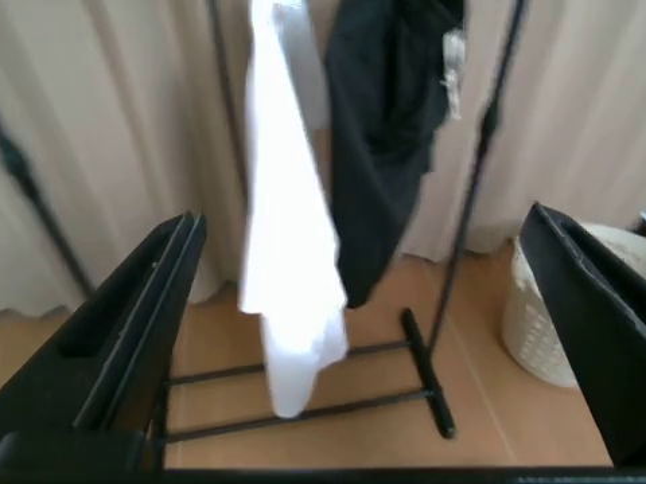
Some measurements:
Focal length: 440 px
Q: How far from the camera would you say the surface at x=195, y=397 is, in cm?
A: 125.1
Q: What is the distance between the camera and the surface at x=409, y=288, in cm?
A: 153.2
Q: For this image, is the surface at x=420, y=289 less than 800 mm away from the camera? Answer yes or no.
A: No.
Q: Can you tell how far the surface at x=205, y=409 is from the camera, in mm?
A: 1225
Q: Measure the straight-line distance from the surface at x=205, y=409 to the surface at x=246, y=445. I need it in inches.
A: 6.4
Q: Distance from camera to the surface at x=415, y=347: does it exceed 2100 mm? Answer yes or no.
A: No.
